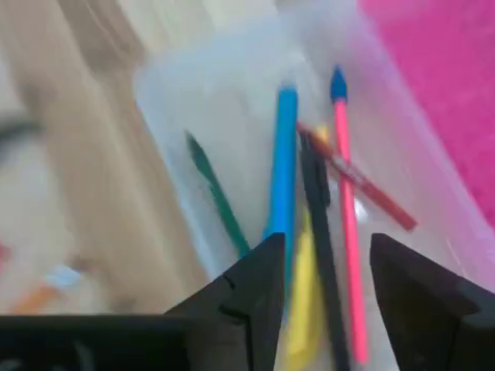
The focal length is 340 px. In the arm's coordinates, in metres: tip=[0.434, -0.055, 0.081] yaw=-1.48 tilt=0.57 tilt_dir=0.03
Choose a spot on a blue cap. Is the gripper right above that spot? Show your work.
Blue cap: at (338, 85)
Going straight down, the gripper lands at: (309, 252)
Gap right in the picture ≈ 0.018 m
Gap up in the picture ≈ 0.100 m
Picture right, in the arm's axes = (cos(yaw), sin(yaw)) = (cos(-1.48), sin(-1.48)) = (0.091, -0.996)
Picture up, in the arm's axes = (-sin(yaw), cos(yaw)) = (0.996, 0.091)
Move = gap right × picture right + gap up × picture up = 0.018 × (0.091, -0.996) + 0.100 × (0.996, 0.091) = (0.101, -0.009) m
New position = tip + move = (0.434, -0.055) + (0.101, -0.009) = (0.535, -0.064) m
Length of the move = √(0.101² + (-0.009)²) = 0.101 m
Lined up (within 0.02 m)? 0.101 ≥ 0.02, so no
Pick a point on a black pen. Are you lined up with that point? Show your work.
Black pen: at (318, 228)
Going straight down, the gripper lands at: (309, 252)
Gap right in the picture ≈ 0.005 m
Gap up in the picture ≈ 0.013 m
Picture right, in the arm's axes = (cos(yaw), sin(yaw)) = (cos(-1.48), sin(-1.48)) = (0.091, -0.996)
Picture up, in the arm's axes = (-sin(yaw), cos(yaw)) = (0.996, 0.091)
Move = gap right × picture right + gap up × picture up = 0.005 × (0.091, -0.996) + 0.013 × (0.996, 0.091) = (0.013, -0.004) m
New position = tip + move = (0.434, -0.055) + (0.013, -0.004) = (0.447, -0.059) m
Length of the move = √(0.013² + (-0.004)²) = 0.014 m
Lined up (within 0.02 m)? 0.014 < 0.02, so yes
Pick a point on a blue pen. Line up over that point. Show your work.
Blue pen: at (281, 155)
Going straight down, the gripper lands at: (309, 252)
Gap right in the picture ≈ -0.016 m
Gap up in the picture ≈ 0.054 m
Picture right, in the arm's axes = (cos(yaw), sin(yaw)) = (cos(-1.48), sin(-1.48)) = (0.091, -0.996)
Picture up, in the arm's axes = (-sin(yaw), cos(yaw)) = (0.996, 0.091)
Move = gap right × picture right + gap up × picture up = -0.016 × (0.091, -0.996) + 0.054 × (0.996, 0.091) = (0.052, 0.021) m
New position = tip + move = (0.434, -0.055) + (0.052, 0.021) = (0.486, -0.034) m
Length of the move = √(0.052² + 0.021²) = 0.056 m
Already lined up (within 0.02 m)? 0.056 ≥ 0.02, so no
